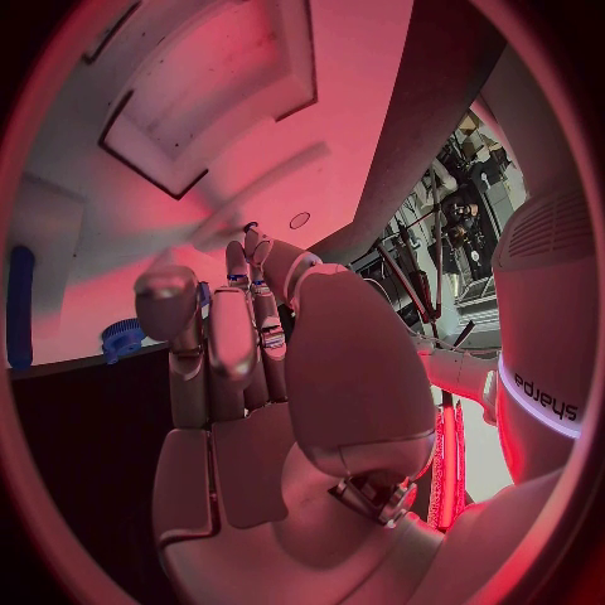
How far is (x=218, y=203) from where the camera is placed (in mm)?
92

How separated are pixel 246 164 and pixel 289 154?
1.04 inches

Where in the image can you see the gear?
[121,338]

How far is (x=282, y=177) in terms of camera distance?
0.328 ft

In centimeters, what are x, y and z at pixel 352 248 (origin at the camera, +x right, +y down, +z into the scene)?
(14.2, -11.1, 42.8)

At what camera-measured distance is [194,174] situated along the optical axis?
2.09 inches

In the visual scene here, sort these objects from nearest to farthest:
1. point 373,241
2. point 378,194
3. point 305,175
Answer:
1. point 305,175
2. point 378,194
3. point 373,241

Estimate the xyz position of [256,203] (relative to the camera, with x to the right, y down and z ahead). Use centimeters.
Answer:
(-2.9, -5.5, 10.9)

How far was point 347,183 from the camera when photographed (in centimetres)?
14.6

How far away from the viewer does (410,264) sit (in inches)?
26.74

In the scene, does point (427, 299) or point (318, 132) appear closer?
point (318, 132)

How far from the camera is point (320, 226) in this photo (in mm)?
206

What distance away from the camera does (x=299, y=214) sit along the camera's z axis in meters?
0.153

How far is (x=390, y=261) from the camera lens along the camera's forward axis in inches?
22.81

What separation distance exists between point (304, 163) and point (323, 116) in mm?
30

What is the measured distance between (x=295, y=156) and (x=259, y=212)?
4.4cm

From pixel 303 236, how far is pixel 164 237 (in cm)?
15.0

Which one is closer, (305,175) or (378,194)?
(305,175)
